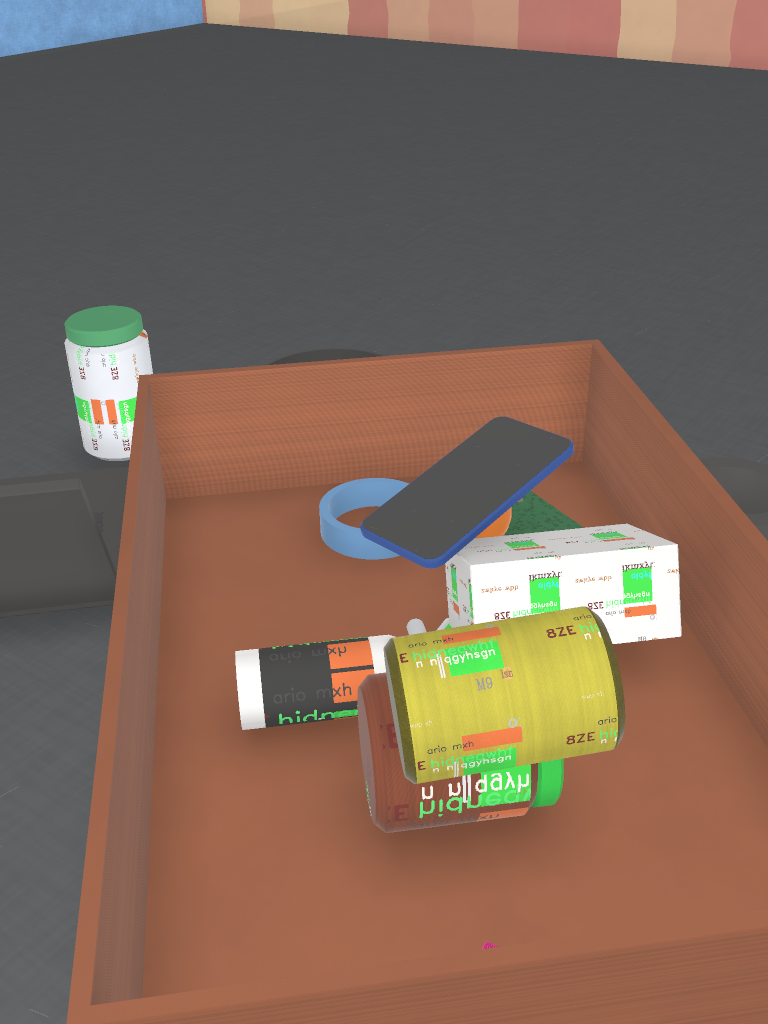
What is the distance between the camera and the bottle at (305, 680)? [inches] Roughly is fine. 27
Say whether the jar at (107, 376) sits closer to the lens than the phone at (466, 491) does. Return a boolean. false
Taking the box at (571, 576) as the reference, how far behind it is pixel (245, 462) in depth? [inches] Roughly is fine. 10
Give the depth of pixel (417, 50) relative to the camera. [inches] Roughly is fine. 125
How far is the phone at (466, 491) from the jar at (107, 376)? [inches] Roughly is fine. 15
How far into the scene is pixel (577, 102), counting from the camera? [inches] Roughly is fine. 97
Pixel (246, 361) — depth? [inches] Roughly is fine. 48
